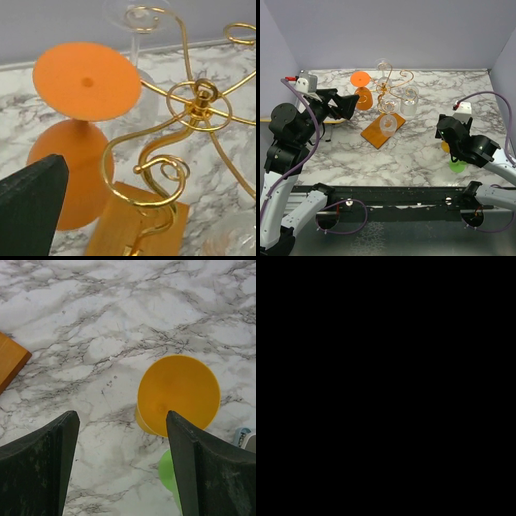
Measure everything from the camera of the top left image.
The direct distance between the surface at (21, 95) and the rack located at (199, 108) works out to 48.0 centimetres.
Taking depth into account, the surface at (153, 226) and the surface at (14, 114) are 30.0 centimetres apart.
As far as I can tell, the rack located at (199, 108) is 32.6 centimetres from the camera.
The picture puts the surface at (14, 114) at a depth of 71.0 centimetres.
